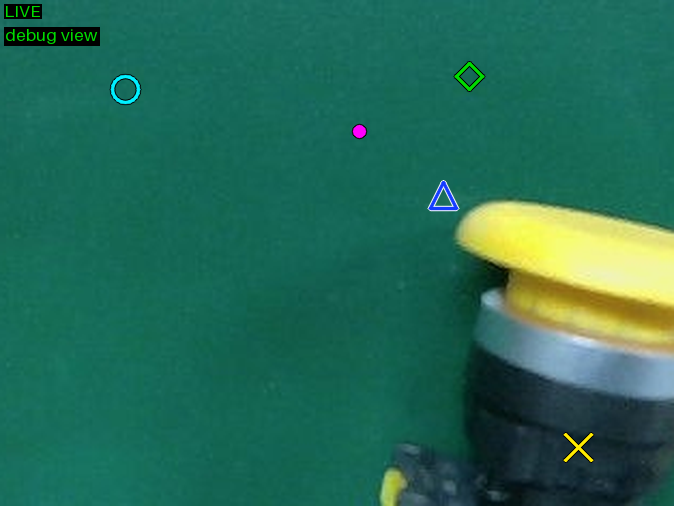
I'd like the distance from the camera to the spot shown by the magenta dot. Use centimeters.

13.7

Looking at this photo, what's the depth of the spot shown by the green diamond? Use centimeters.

13.7

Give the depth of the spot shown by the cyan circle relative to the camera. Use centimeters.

13.6

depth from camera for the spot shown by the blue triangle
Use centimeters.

13.8

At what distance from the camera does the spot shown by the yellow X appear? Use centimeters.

12.1

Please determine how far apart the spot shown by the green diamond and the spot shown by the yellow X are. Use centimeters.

5.2

